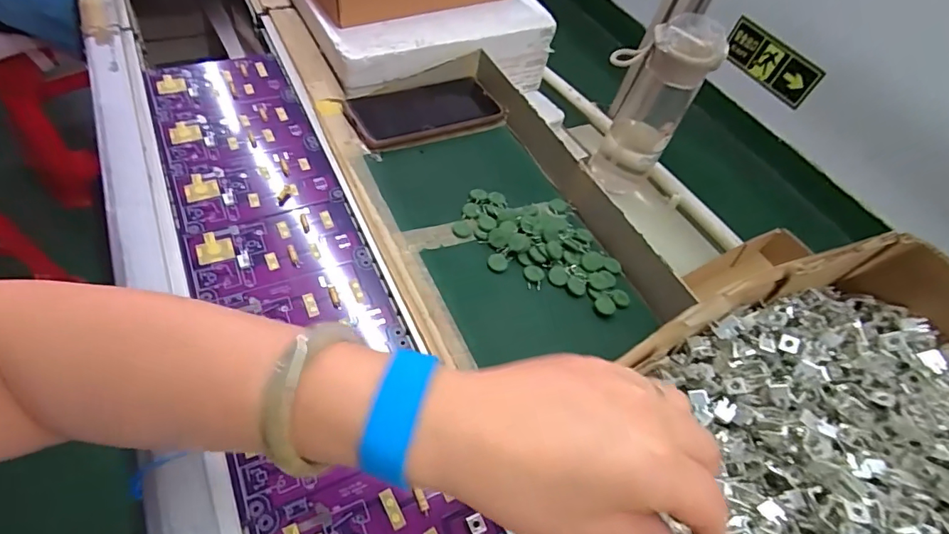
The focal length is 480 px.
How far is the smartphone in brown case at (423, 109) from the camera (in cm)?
52.0
